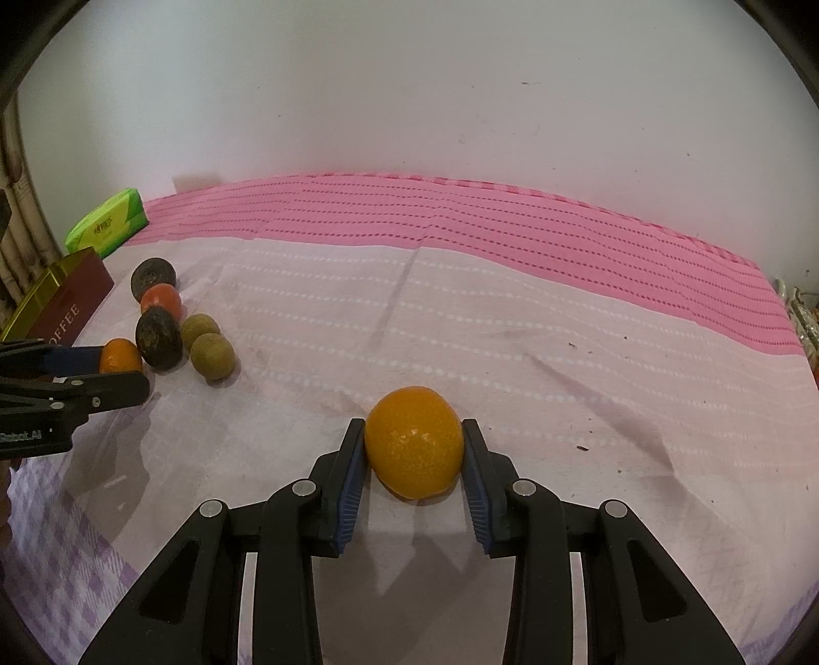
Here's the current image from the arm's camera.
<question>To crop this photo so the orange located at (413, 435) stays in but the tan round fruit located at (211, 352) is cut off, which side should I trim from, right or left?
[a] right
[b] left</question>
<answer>[b] left</answer>
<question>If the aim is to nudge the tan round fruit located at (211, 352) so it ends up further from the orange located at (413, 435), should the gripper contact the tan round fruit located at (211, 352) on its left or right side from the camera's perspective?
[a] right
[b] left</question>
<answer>[a] right</answer>
